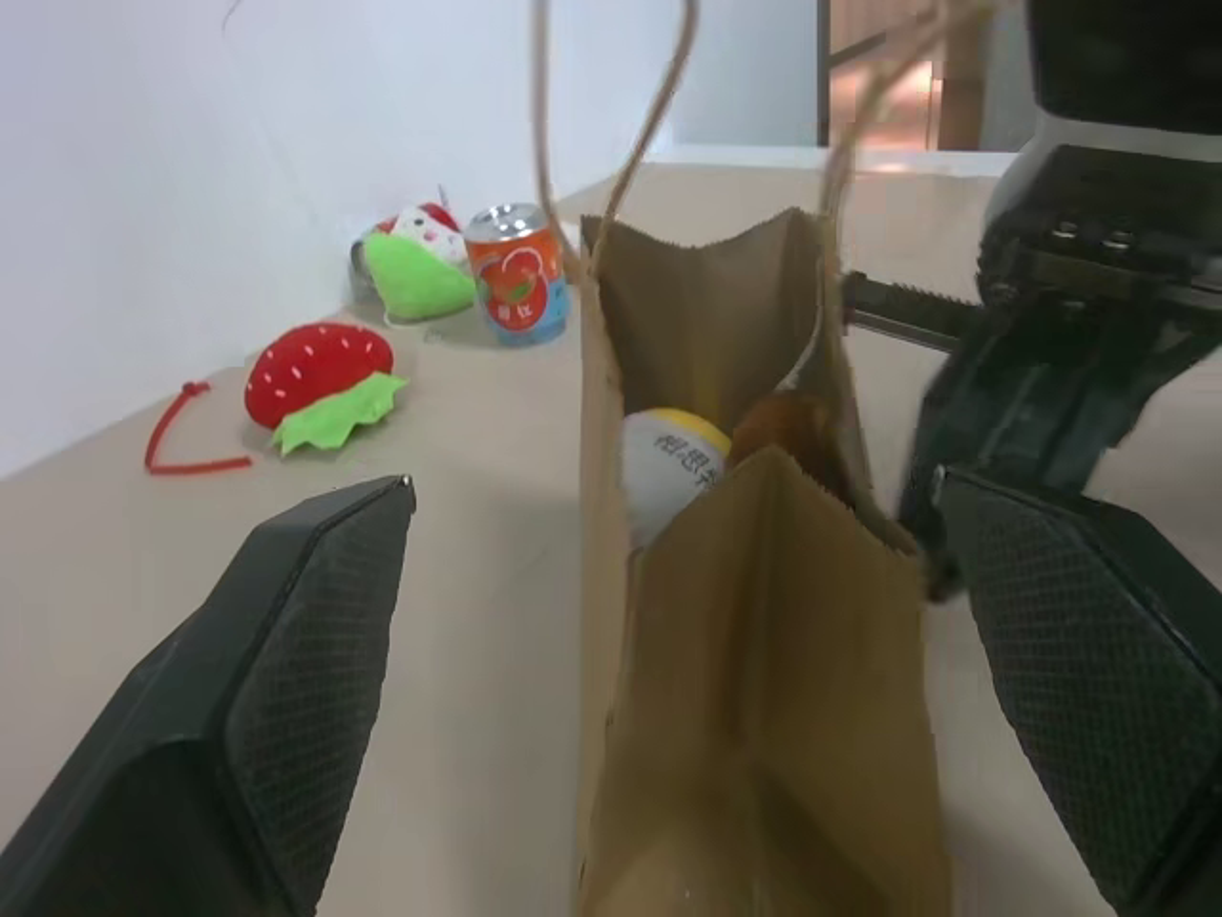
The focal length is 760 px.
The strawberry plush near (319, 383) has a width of 3.6 inches.
